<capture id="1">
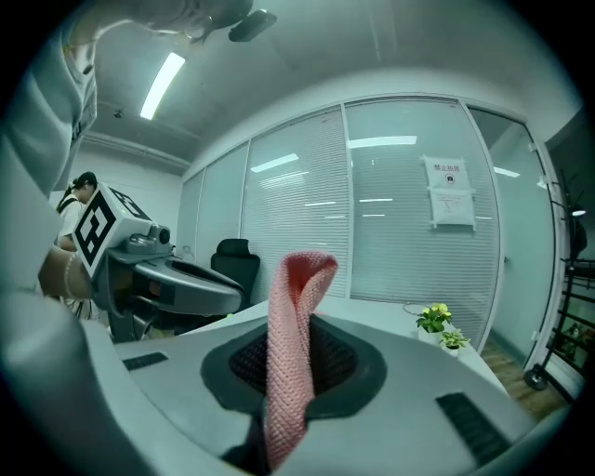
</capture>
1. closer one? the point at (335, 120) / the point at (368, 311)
The closer one is the point at (368, 311).
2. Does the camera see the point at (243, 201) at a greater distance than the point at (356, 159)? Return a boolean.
true
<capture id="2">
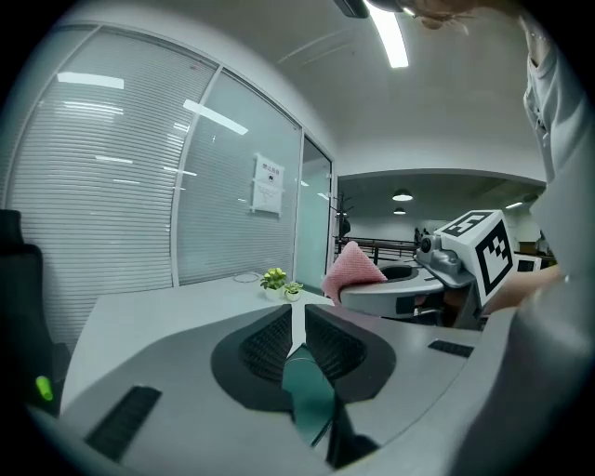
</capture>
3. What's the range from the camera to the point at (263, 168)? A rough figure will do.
It's 104 centimeters away.
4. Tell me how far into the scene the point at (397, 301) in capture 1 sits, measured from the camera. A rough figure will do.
The camera is 71 centimeters from the point at (397, 301) in capture 1.
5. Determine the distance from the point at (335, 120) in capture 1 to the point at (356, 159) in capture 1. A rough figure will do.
approx 44 centimeters
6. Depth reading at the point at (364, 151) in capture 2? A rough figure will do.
Maybe 195 centimeters.
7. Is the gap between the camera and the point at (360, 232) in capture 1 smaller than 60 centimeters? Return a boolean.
false
